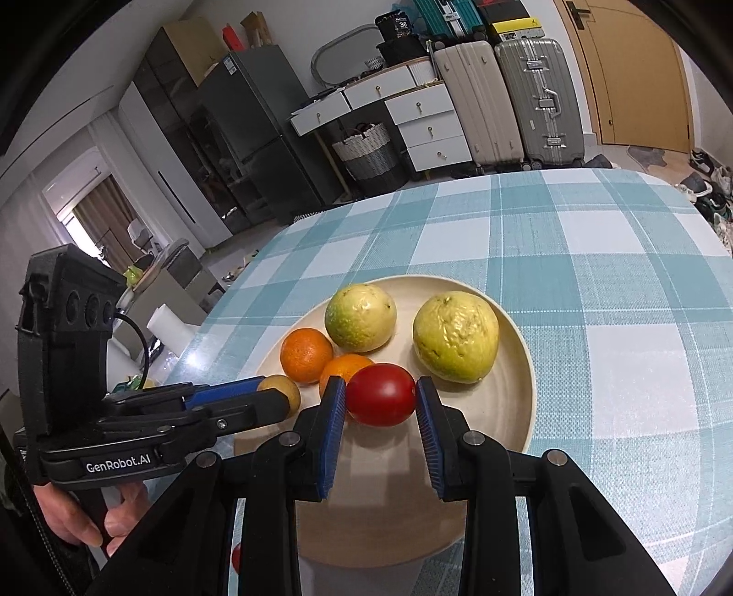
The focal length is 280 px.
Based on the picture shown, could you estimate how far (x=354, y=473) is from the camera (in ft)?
0.498

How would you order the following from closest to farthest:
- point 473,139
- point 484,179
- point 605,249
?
point 605,249 → point 484,179 → point 473,139

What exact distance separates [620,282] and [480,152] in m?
1.710

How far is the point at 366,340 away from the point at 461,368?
0.070 m

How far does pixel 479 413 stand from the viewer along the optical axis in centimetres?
14.7

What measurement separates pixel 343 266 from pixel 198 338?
10.55 inches

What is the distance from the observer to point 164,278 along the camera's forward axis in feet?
3.331

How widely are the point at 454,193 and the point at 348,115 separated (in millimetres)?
1930

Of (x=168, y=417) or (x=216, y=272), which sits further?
(x=216, y=272)

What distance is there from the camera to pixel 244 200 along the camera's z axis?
8.482 feet

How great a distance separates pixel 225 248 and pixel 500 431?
138.11 inches

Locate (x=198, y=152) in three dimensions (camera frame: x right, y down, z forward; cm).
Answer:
(-197.9, -179.3, 219.6)

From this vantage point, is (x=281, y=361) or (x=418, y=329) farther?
(x=281, y=361)

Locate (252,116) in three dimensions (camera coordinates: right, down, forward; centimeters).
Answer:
(-104.0, -164.5, 168.9)

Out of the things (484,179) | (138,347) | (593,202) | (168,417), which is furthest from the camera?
(138,347)

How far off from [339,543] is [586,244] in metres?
0.292

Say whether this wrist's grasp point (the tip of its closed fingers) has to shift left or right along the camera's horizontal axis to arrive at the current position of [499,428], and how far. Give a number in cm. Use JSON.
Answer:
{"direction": "right", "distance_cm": 6.3}

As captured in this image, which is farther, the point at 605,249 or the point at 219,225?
the point at 219,225

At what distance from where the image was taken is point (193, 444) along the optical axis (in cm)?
8.4

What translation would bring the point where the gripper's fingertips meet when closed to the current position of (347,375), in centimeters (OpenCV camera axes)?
(-2.0, -0.2, 3.5)

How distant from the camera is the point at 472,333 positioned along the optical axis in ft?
0.451

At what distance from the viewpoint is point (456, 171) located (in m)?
1.676

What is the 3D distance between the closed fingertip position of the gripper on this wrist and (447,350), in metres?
0.040

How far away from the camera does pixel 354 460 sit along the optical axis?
158 mm

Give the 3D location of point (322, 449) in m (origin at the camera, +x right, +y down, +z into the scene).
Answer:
(-0.017, 0.038, 0.075)

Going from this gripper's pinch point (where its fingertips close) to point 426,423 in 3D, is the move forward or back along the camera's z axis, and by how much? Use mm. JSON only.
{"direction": "back", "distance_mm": 38}

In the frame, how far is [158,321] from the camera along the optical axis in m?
0.512
